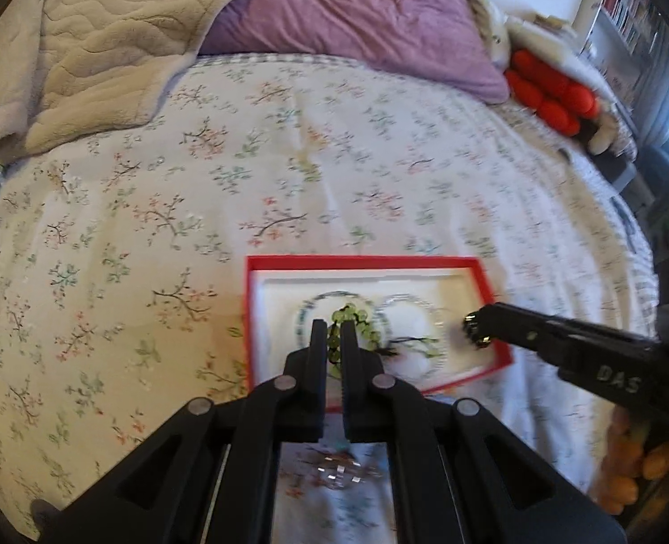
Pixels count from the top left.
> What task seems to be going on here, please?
Picking up or placing bracelets in a box.
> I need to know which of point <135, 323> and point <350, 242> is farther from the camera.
Point <350, 242>.
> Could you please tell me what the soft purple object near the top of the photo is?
It is a purple pillow.
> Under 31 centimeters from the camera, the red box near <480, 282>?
Yes.
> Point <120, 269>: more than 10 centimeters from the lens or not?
Yes.
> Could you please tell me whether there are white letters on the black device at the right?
Yes, there are white letters on the black device.
